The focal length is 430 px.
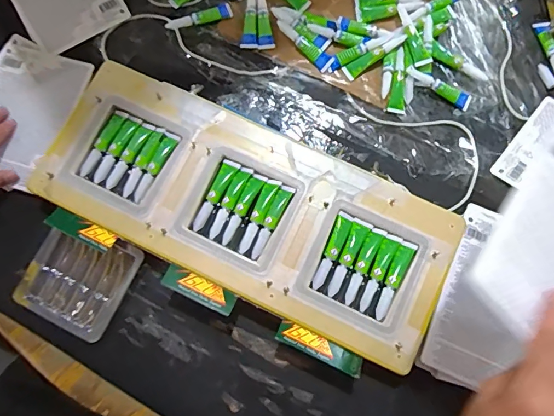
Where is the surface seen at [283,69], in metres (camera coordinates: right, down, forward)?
(0.008, -0.166, 0.510)

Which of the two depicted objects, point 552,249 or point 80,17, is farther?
point 80,17

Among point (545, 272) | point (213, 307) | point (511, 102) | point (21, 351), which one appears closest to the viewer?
point (545, 272)

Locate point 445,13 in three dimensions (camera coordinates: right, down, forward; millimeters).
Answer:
(204, -235, 515)

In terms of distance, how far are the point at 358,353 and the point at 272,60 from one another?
1.122ft

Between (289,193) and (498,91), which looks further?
(498,91)

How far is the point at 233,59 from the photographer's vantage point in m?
0.514

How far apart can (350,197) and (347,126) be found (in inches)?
4.03

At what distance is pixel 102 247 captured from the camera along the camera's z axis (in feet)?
1.393

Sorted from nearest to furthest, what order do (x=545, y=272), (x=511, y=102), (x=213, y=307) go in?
(x=545, y=272) < (x=213, y=307) < (x=511, y=102)

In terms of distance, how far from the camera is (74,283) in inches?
17.75

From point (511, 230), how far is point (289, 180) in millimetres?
216

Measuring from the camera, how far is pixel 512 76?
1.673 ft

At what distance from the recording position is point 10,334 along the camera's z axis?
458 mm

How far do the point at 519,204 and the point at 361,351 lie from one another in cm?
19.4

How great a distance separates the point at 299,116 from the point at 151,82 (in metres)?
0.169

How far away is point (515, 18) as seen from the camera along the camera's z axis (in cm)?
52.5

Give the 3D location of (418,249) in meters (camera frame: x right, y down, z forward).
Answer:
(0.141, 0.042, 0.424)

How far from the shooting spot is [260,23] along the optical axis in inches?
20.25

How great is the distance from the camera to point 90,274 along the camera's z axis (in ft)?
1.475

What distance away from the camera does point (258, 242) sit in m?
0.430

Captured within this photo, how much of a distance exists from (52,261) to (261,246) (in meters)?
0.230

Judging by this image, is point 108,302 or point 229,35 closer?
point 108,302
